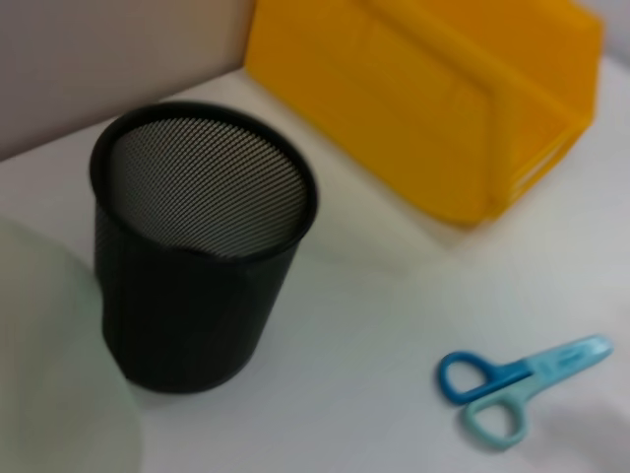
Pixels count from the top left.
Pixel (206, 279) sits 21 cm from the camera.
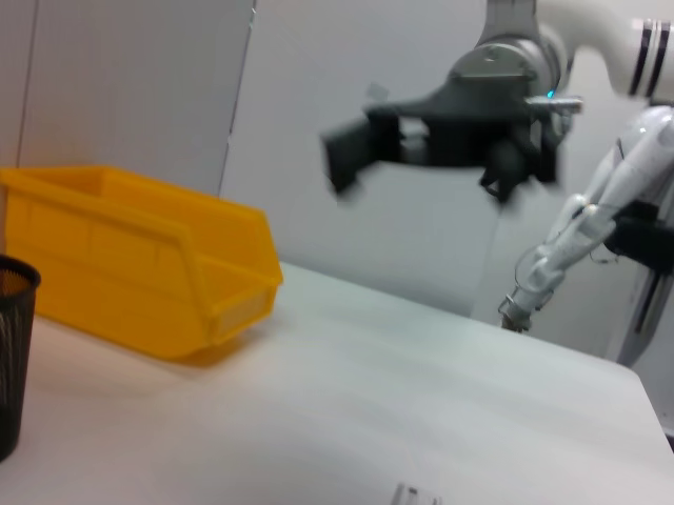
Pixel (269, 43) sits 90 cm from the camera.
